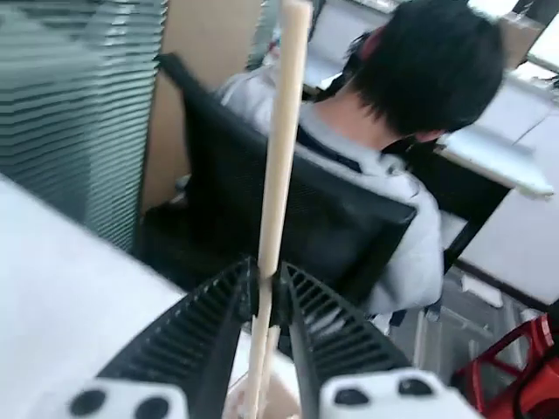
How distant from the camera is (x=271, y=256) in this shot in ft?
0.416

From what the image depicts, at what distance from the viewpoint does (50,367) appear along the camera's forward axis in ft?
1.215

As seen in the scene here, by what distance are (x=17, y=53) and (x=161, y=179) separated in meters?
0.522

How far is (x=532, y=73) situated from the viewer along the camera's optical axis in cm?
182.1

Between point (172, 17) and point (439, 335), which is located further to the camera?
point (439, 335)

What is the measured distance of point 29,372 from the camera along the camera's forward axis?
360 mm

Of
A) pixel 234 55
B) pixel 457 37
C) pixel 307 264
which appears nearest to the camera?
pixel 457 37

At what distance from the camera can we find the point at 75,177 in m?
0.843

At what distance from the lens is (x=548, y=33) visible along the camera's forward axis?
1.747 meters

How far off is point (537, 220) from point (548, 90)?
61.9 centimetres

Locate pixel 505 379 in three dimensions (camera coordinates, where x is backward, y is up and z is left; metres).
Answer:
(-1.602, -0.708, -0.930)

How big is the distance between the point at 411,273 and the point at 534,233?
174.9 centimetres

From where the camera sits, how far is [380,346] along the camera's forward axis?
0.089m

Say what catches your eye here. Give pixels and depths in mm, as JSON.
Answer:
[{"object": "wooden chopstick", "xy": [281, 148], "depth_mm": 110}]

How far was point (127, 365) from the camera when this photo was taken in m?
0.084

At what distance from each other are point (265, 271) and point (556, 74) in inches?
85.49

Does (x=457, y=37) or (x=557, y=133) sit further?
(x=557, y=133)

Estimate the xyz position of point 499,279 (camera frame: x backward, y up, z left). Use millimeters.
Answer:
(-2155, -410, -1213)
